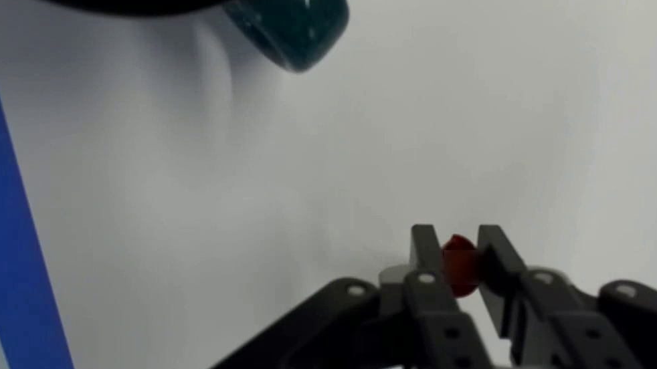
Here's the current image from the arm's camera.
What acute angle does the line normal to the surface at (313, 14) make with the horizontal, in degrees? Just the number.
79
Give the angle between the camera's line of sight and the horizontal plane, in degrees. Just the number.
65
